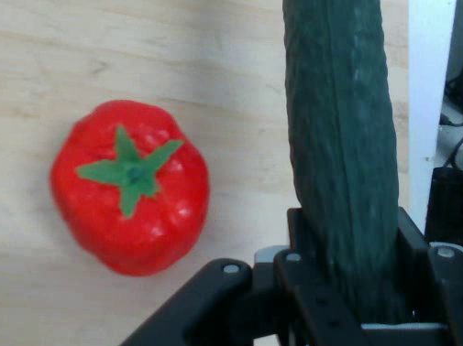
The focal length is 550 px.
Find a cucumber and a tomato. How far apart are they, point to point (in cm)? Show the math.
Cucumber: at (341, 121), depth ≈ 17.2 cm
Tomato: at (131, 186), depth ≈ 23.9 cm
Offset in the image plane ≈ 8.3 cm
Depth offset = 23.9 - 17.2 = 6.7 cm
Total distance = √(offset in the image plane² + depth offset²) = √(8.3² + 6.7²) = 10.7 cm
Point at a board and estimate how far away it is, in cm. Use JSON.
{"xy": [39, 48], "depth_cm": 30.4}
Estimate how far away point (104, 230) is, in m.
0.235
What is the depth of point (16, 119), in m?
0.289
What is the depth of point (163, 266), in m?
0.258
